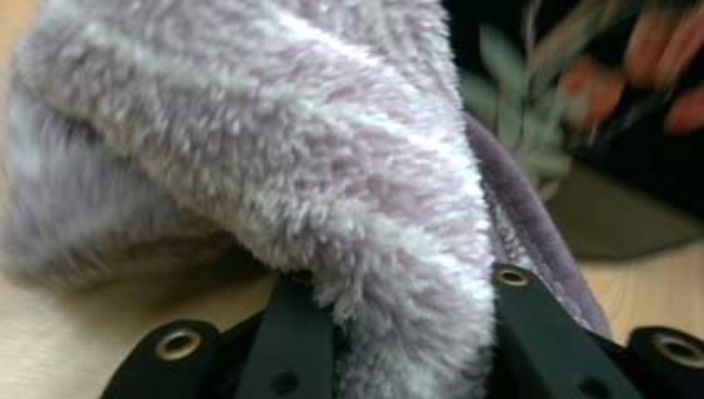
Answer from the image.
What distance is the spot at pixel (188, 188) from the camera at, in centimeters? 7.1 cm
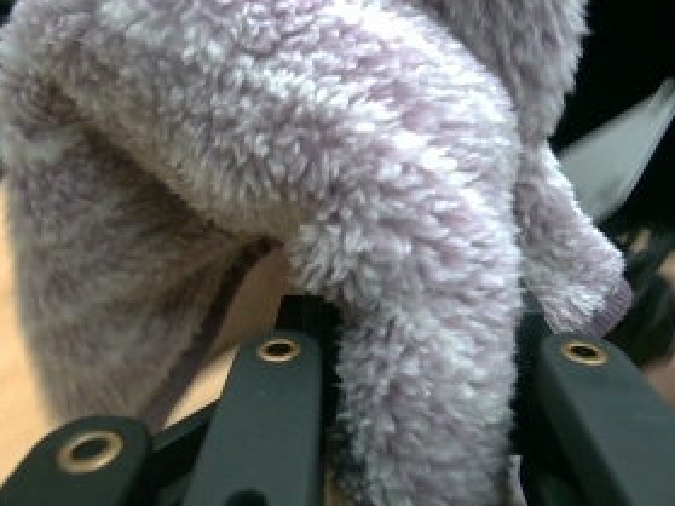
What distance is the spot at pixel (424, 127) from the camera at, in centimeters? 7.3 cm
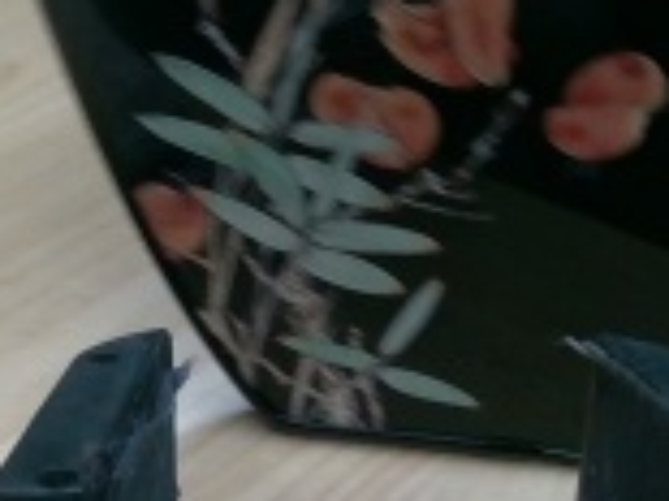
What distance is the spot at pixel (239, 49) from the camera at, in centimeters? 15.3 cm
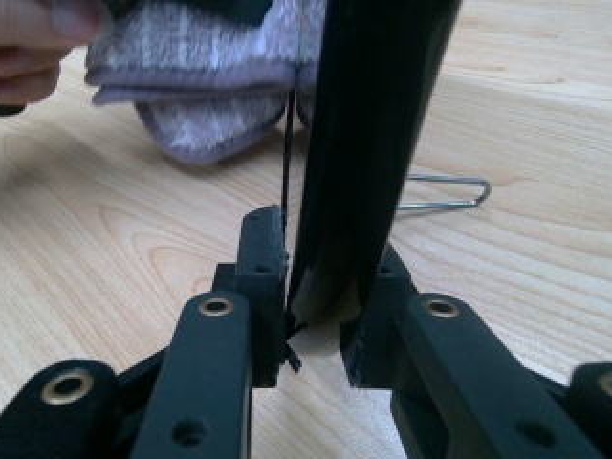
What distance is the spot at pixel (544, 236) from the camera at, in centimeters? 16.7 cm
